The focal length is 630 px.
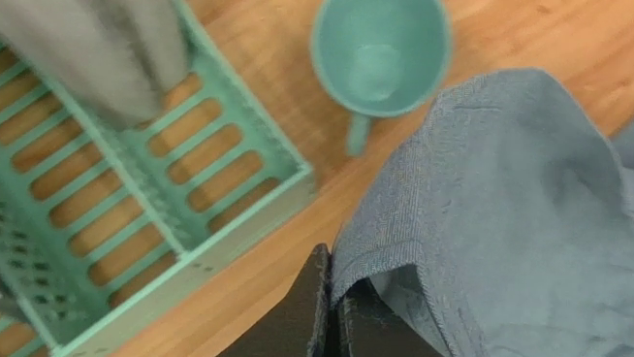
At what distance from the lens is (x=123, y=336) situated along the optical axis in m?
0.39

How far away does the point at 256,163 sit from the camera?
0.43 meters

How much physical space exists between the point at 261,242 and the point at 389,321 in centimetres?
33.4

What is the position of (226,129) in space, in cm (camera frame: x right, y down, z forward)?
(-6.2, -3.4, 43.8)

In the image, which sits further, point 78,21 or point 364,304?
point 78,21

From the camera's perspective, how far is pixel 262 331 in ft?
0.30

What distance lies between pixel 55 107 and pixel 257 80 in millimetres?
141

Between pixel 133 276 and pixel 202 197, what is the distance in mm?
69

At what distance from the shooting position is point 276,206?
36.7 centimetres

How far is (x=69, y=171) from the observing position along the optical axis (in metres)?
0.43

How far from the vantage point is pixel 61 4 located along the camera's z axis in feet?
0.90

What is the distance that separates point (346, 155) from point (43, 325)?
216 mm

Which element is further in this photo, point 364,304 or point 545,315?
point 545,315

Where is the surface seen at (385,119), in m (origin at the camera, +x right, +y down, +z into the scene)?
(0.048, -0.041, 0.441)

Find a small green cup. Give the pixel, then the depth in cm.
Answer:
(379, 59), 44.5 cm

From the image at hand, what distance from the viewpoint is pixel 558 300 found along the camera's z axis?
1.304 ft

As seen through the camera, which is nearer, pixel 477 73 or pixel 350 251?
pixel 350 251

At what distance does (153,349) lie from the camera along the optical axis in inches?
16.28
